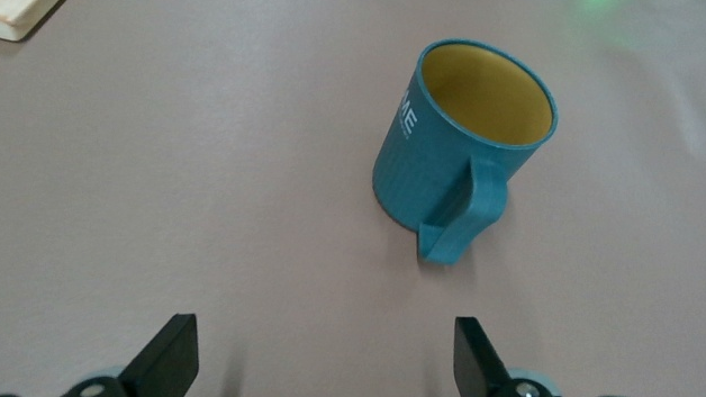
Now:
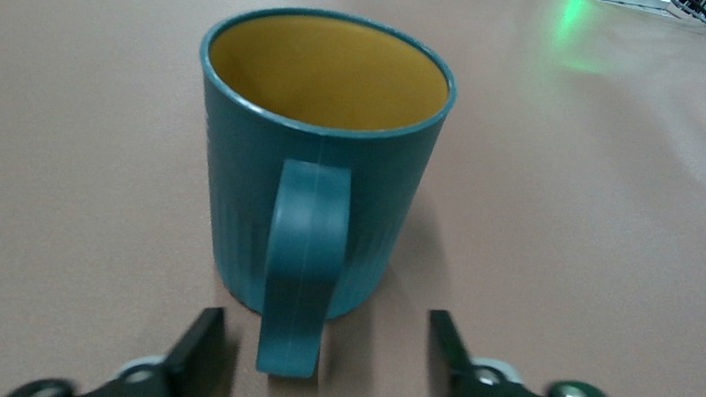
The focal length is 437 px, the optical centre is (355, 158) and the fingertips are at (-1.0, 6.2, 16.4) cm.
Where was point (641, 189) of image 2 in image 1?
[648, 157]
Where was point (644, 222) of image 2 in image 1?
[646, 182]
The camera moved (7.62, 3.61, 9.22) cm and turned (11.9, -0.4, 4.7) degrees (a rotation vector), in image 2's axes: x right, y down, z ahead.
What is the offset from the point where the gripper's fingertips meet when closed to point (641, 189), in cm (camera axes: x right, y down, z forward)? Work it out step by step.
Same point in image 1: (648, 157)
Lens distortion: small
Without the rotation = (648, 157) rotated by (-11.9, 0.4, -4.7) degrees = (660, 224)
Parallax in y = 224 - 189 = 35 px
Pixels from centre = 224 - 158 = 66 px
Depth = (focal length × move down - pixels from centre × move ahead) / parallax = (437 × 3.61 - 66 × 9.22) / 35 = (1577.57 - 608.52) / 35 = 969.05 / 35 = 27.7 cm
Right of the camera ≈ 18.3 cm
Down from the camera ≈ 2.0 cm
Offset = (right, down, depth) - fingertips = (18.3, 2.0, 27.7) - (-1.0, 6.2, 16.4) = (19.3, -4.2, 11.3) cm
Is that point where the fingertips would close? no
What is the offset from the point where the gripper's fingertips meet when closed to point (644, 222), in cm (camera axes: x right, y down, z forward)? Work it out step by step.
Same point in image 1: (646, 182)
Lens distortion: small
Without the rotation = (646, 182) rotated by (-11.9, 0.4, -4.7) degrees = (663, 250)
Parallax in y = 250 - 222 = 28 px
Pixels from centre = 250 - 158 = 92 px
Depth = (focal length × move down - pixels from centre × move ahead) / parallax = (437 × 3.61 - 92 × 9.22) / 28 = (1577.57 - 848.24) / 28 = 729.33 / 28 = 26.0 cm
Right of the camera ≈ 17.4 cm
Down from the camera ≈ 3.8 cm
Offset = (right, down, depth) - fingertips = (17.4, 3.8, 26.0) - (-1.0, 6.2, 16.4) = (18.4, -2.4, 9.6) cm
Is that point where the fingertips would close? no
